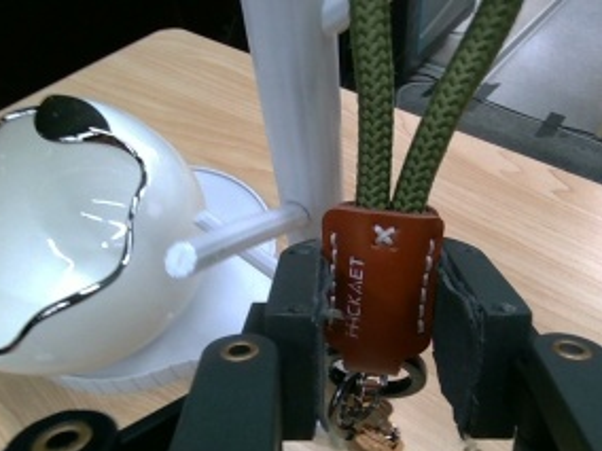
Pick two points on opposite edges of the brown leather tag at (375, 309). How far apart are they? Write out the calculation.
Real span ≈ 3.4 cm
Edges: (371, 373), (383, 213)
Apparent span = √((383 - 371)² + (373 - 213)²) = 160 px
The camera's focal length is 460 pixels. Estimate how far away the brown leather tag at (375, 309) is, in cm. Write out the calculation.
Depth = focal length · real span / apparent span = 460 · 3.4 / 160 = 9.8 cm
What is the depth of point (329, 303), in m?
0.093
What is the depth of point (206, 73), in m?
0.445
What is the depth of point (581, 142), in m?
1.377
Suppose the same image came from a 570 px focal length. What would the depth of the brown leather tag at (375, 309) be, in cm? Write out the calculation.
Depth = focal length · real span / apparent span = 570 · 3.4 / 160 = 12.1 cm
